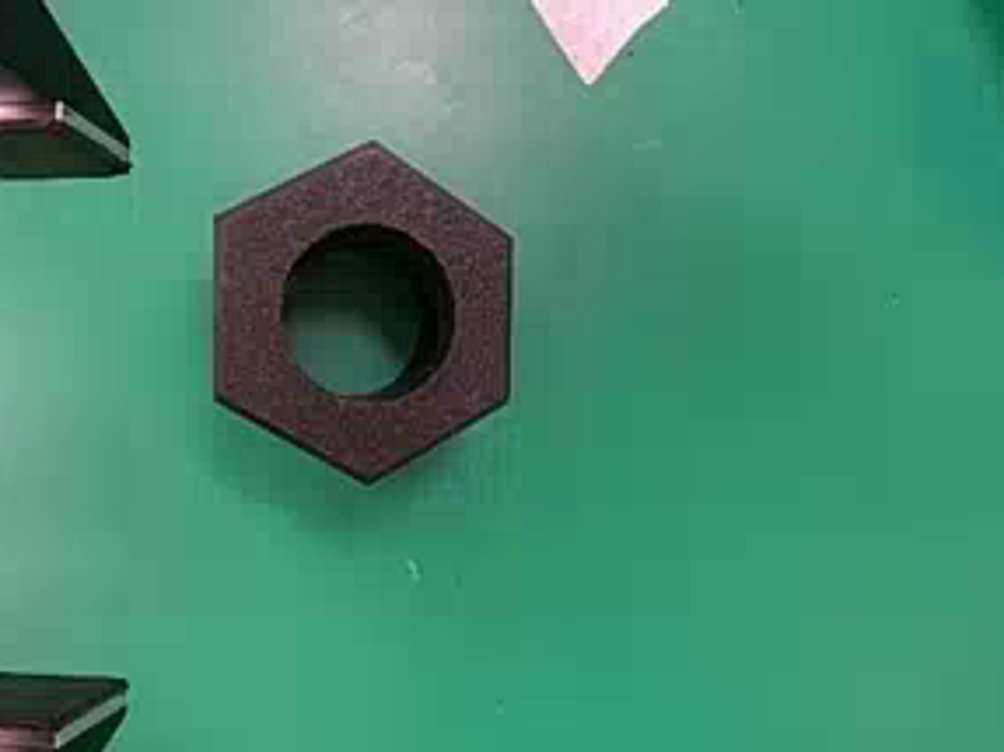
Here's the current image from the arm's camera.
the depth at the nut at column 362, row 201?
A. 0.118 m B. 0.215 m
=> B
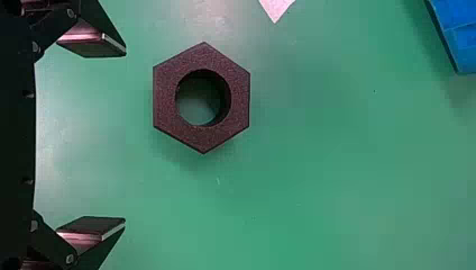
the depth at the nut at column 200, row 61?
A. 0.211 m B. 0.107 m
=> A
